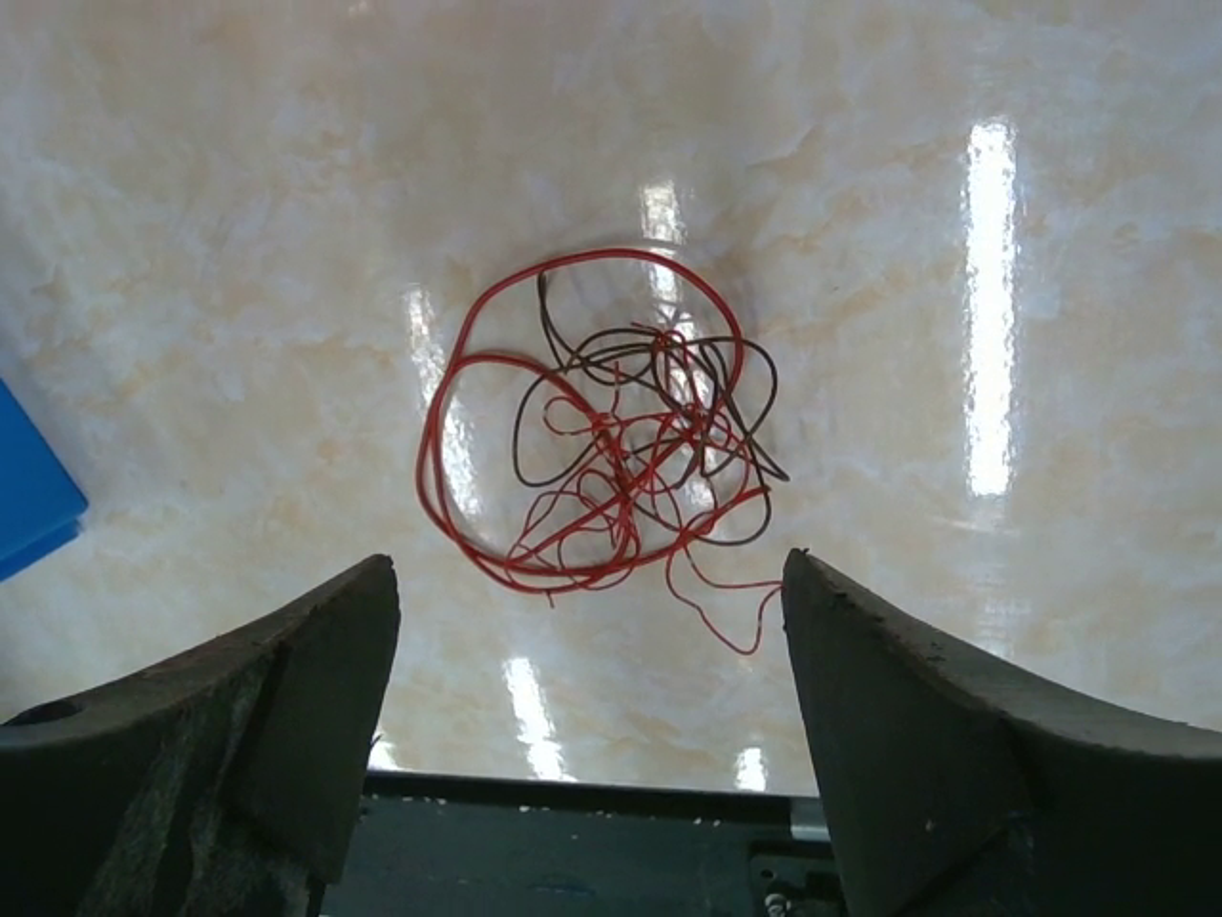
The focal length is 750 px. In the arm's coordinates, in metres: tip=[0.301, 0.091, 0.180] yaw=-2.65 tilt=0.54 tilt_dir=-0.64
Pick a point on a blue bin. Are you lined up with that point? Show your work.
Blue bin: pixel (44, 505)
Spot straight below the gripper: (702, 363)
Offset right in the picture: about -0.342 m
Offset up in the picture: about -0.095 m
Picture right, in the arm's axes = (cos(yaw), sin(yaw)) = (cos(-2.65), sin(-2.65)) = (-0.882, -0.472)
Picture up, in the arm's axes = (-sin(yaw), cos(yaw)) = (0.472, -0.882)
Move = offset right * picture right + offset up * picture up = -0.342 * (-0.882, -0.472) + (-0.095) * (0.472, -0.882) = (0.257, 0.245) m
Goal = tip + move = (0.301, 0.091) + (0.257, 0.245) = (0.558, 0.336) m
Length of the move = sqrt(0.257^2 + 0.245^2) = 0.355 m
Lined up (within 0.02 m)? 0.355 >= 0.02, so no
